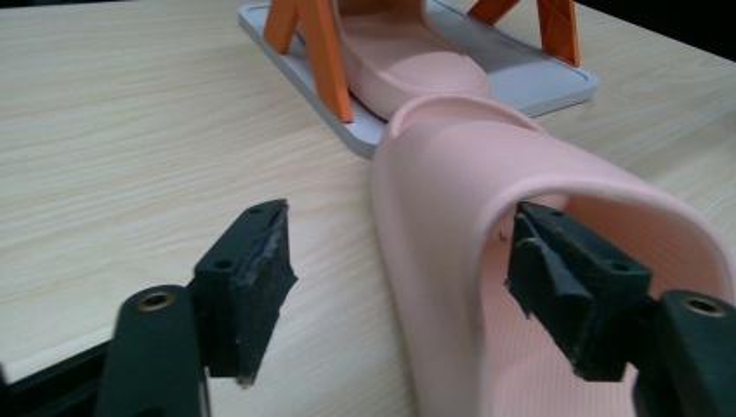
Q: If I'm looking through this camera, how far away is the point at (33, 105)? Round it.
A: ~24 cm
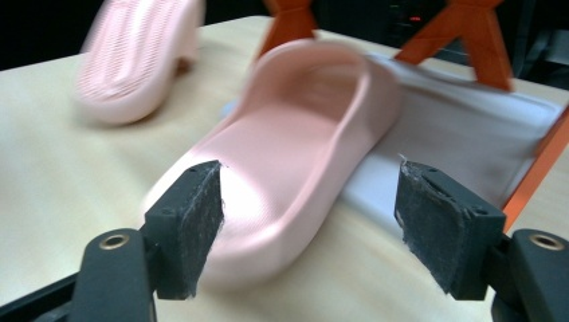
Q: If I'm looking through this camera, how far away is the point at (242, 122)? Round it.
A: ~25 cm
